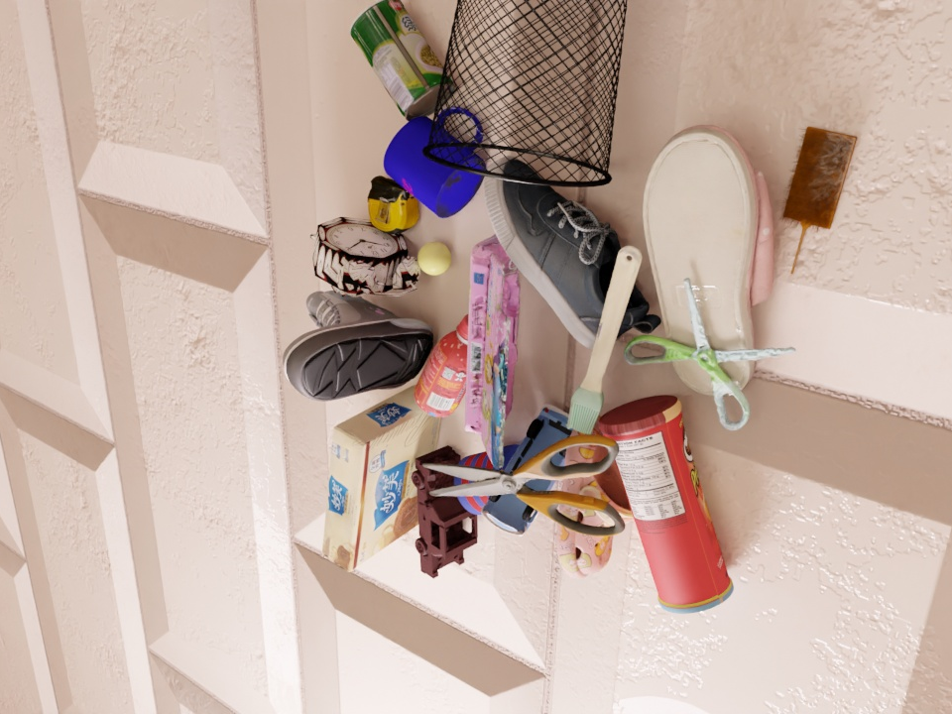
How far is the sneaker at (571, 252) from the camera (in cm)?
93.0
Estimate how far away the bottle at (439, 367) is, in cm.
110.0
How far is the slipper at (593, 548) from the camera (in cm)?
101.1
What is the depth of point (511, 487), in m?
0.949
